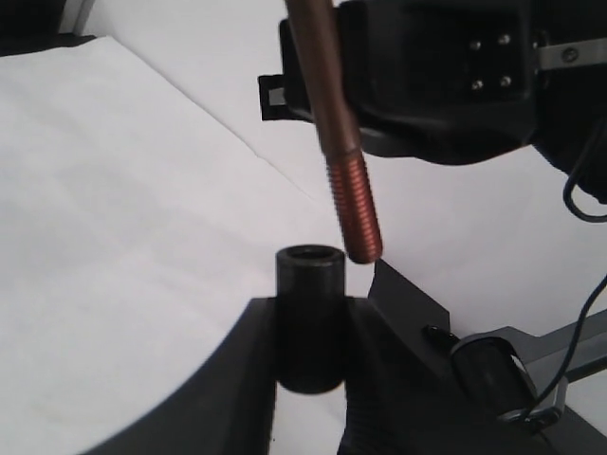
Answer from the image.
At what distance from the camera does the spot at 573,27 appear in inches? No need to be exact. 6 inches
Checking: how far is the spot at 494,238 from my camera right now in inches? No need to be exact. 30 inches
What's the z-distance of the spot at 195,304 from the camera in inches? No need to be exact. 20 inches
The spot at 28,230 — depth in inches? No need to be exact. 18 inches
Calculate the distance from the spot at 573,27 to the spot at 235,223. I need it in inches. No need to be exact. 21 inches
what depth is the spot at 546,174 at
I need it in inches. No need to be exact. 27 inches
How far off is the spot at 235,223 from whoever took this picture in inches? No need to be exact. 26 inches
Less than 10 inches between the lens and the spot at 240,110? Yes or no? no
